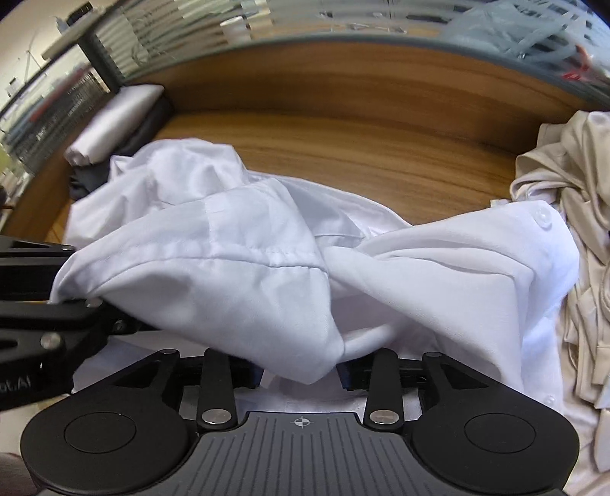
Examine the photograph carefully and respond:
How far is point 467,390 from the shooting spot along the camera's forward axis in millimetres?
61

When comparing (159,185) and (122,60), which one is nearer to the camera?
(159,185)

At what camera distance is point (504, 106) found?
0.838 feet

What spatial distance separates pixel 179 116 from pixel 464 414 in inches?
29.39

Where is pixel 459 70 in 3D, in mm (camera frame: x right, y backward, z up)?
(199, -253, 248)

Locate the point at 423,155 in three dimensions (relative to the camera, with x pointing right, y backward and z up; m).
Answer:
(0.164, -0.338, 0.151)

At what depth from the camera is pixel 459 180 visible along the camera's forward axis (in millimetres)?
306

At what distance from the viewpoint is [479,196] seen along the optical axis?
288mm

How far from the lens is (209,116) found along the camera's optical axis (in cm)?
53.0

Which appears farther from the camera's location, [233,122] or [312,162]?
[233,122]

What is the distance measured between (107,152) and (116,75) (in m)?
0.279

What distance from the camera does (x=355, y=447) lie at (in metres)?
0.048

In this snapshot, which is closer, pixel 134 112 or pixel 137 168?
pixel 137 168

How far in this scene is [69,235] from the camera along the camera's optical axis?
0.978 feet

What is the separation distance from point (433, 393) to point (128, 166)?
54.3cm

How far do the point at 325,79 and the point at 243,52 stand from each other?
0.151m

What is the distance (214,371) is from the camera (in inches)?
3.01

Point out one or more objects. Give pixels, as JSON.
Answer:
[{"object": "crumpled white shirt", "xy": [236, 244]}]
